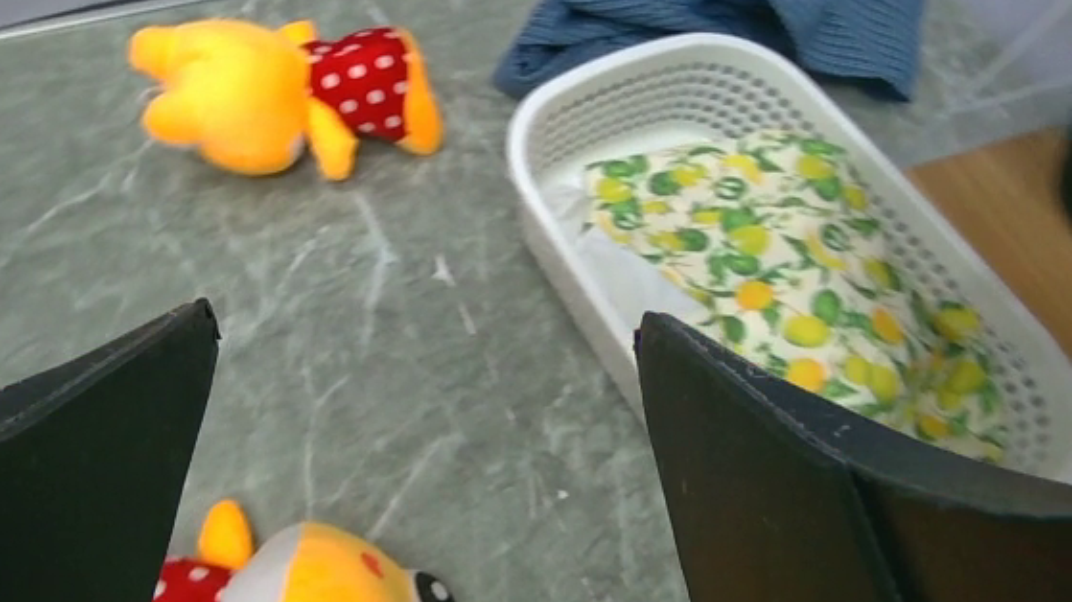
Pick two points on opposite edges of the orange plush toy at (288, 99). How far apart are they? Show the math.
True size ~ 18.2 cm
Endpoints: (156, 96), (436, 103)
Size in pixels = sqrt((436 - 156)**2 + (103 - 96)**2) = 280 px
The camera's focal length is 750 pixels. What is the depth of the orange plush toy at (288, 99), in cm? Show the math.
Depth = focal length * true size / size in pixels = 750 * 18.2 / 280 = 48.8 cm
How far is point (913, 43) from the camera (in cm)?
63.2
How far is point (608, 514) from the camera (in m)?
0.440
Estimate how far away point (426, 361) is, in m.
0.473
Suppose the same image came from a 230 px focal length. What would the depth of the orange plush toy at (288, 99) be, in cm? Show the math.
Depth = focal length * true size / size in pixels = 230 * 18.2 / 280 = 14.9 cm
